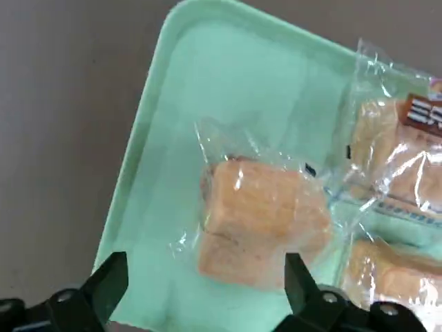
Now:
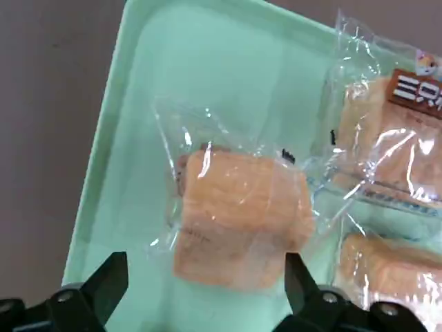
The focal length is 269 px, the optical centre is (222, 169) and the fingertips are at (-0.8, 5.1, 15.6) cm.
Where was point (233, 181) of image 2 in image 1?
[261, 190]
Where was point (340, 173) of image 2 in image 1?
[355, 186]
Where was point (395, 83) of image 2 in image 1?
[409, 106]
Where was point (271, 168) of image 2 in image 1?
[297, 180]
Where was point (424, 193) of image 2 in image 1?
[430, 206]
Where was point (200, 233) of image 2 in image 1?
[229, 236]
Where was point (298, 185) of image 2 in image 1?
[319, 196]
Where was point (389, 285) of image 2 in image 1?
[394, 288]
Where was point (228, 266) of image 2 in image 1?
[252, 267]
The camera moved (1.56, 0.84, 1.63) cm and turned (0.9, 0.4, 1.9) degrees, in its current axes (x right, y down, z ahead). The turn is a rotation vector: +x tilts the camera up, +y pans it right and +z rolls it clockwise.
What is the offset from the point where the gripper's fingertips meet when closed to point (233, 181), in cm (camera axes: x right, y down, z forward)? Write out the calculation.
Match in image 1: (261, 190)
Lens distortion: small
Without the rotation = (261, 190) rotated by (-0.9, -0.4, -1.9) degrees = (260, 193)
Shift in x = 260 − 233 = 27 px
Pixels from centre = 260 − 222 = 38 px
Depth = (focal length × move right − pixels from centre × move ahead) / shift = (269 × 1.56 − 38 × 1.63) / 27 = (419.64 − 61.94) / 27 = 357.7 / 27 = 13.2 cm
Right of the camera = (x − centre x) × depth / focal length = (233 − 222) × 13.2 / 269 = 0.5 cm
Down from the camera = (y − centre y) × depth / focal length = (181 − 169) × 13.2 / 269 = 0.6 cm
From the fingertips = (right, down, depth) − fingertips = (0.5, 0.6, 13.2) − (-0.8, 5.1, 15.6) = (1.3, -4.5, -2.4) cm
Between the fingers? no
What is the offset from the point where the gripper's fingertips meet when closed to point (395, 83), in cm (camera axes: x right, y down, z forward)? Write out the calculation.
Match in image 1: (409, 106)
Lens distortion: small
Without the rotation = (409, 106) rotated by (-0.9, -0.4, -1.9) degrees = (403, 105)
Shift in y = 105 − 83 = 22 px
Pixels from centre = 105 − 169 = -64 px
Depth = (focal length × move down − pixels from centre × move ahead) / shift = (269 × 0.84 − (-64) × 1.63) / 22 = (225.96 − (-104.32)) / 22 = 330.28 / 22 = 15.0 cm
Right of the camera ≈ 9.8 cm
Down from the camera ≈ -4.9 cm
From the fingertips = (right, down, depth) − fingertips = (9.8, -4.9, 15.0) − (-0.8, 5.1, 15.6) = (10.6, -10.0, -0.6) cm
Between the fingers? no
